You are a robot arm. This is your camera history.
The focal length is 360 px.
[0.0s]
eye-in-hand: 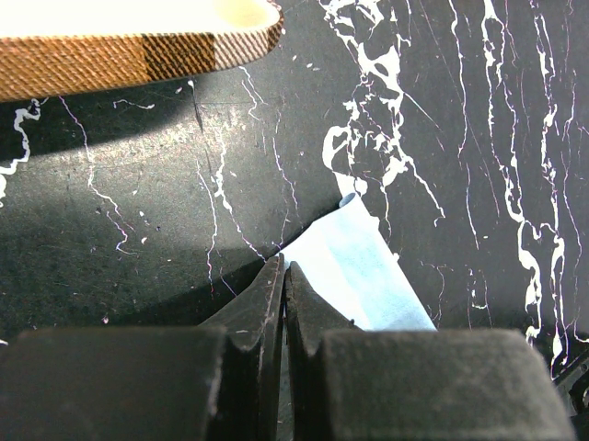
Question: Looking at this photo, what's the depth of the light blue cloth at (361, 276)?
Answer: It's roughly 7 in from the lens.

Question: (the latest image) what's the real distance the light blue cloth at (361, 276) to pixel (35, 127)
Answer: 5 in

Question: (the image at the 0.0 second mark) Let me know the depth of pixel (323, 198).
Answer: It's 6 in away.

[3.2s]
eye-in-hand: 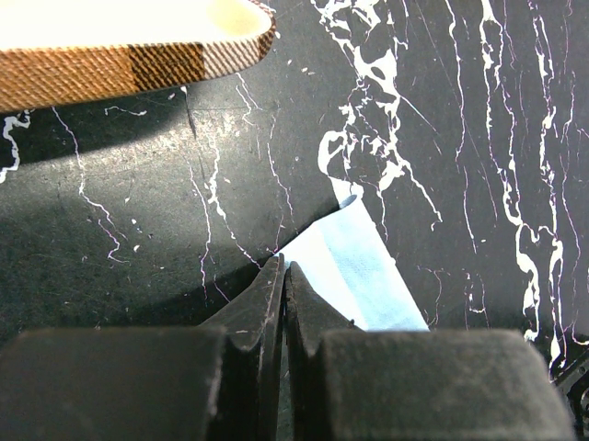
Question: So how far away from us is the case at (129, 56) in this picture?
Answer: The camera is 3 in from the case at (129, 56).

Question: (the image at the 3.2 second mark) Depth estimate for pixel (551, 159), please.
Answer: About 10 in.

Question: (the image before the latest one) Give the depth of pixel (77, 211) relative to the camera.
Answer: Estimated at 5 in.

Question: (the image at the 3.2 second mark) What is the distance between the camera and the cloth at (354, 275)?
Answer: The depth is 7 in.

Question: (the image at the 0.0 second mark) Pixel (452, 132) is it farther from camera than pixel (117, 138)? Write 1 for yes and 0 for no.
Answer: 1

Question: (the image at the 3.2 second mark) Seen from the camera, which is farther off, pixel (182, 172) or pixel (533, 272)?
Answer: I'd go with pixel (533, 272).

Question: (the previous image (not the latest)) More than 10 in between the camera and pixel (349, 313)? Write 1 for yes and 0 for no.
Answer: 0

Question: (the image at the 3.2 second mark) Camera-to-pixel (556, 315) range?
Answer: Around 11 in.

